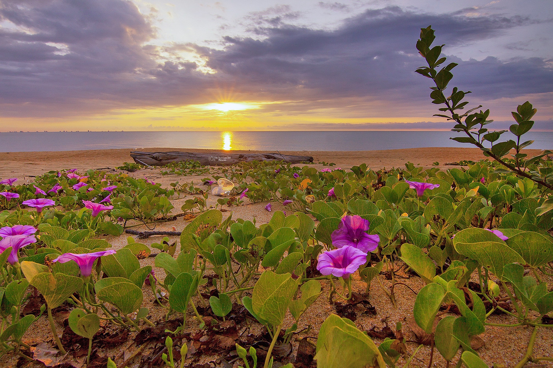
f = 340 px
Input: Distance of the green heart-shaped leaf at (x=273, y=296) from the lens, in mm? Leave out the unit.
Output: 272
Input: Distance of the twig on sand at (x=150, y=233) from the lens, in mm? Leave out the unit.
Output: 687
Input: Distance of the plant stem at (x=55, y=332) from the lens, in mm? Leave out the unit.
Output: 332
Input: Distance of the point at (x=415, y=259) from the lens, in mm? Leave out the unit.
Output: 322
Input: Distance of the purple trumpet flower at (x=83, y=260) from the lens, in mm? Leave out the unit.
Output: 341
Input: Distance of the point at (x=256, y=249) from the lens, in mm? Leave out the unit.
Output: 394
